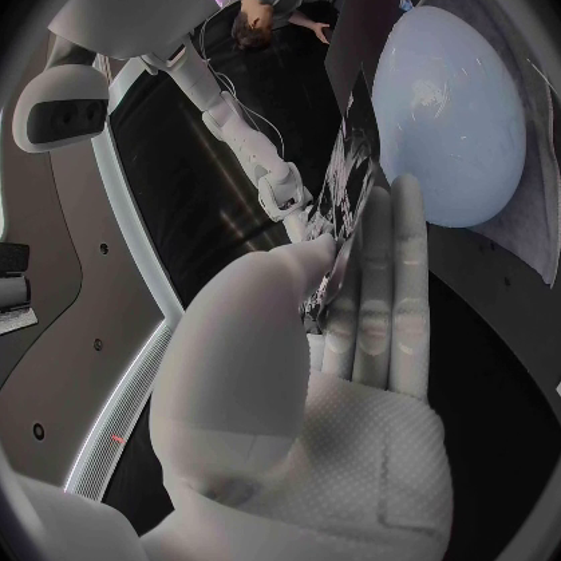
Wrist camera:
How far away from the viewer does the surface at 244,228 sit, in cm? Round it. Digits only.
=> 138
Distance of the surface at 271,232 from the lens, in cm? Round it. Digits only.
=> 141
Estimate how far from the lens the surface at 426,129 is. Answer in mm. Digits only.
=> 94
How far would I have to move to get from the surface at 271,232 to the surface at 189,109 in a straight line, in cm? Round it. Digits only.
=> 102
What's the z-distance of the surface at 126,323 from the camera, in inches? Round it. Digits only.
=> 43
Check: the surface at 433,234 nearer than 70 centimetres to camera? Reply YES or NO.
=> YES
